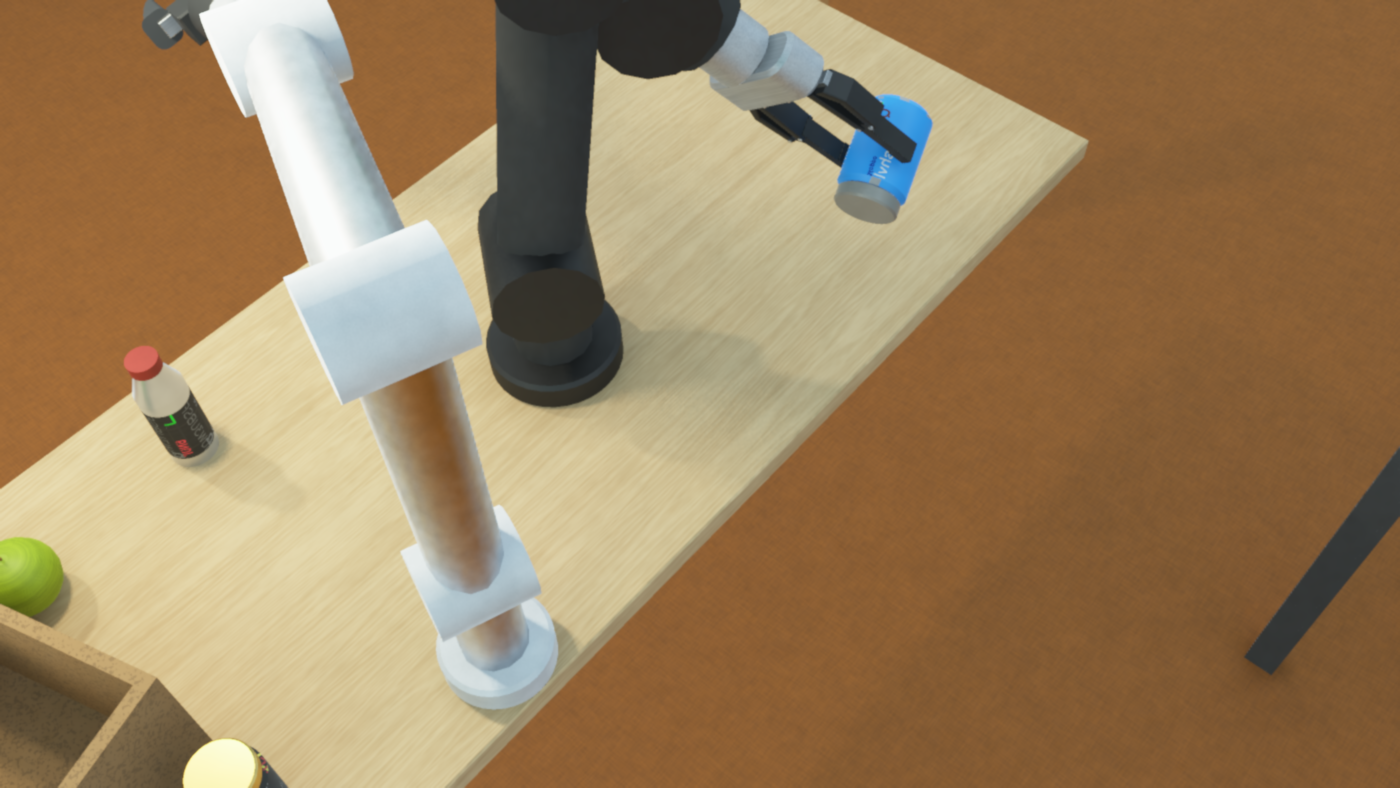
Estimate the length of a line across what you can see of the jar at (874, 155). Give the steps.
Physical size ~ 6.5 cm
Edges: (849, 147), (916, 170)
Size in pixels = sqrt((916 - 849)**2 + (170 - 147)**2) = 71 px
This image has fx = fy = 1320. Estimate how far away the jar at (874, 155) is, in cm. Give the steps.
Distance from the camera = focal length * physical size / size in pixels = 1320 * 6.5 / 71 = 120.8 cm
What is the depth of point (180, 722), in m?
1.027
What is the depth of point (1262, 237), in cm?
263.4
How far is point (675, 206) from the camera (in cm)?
147.3
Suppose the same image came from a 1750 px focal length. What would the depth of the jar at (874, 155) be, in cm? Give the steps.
Distance from the camera = focal length * physical size / size in pixels = 1750 * 6.5 / 71 = 160.2 cm
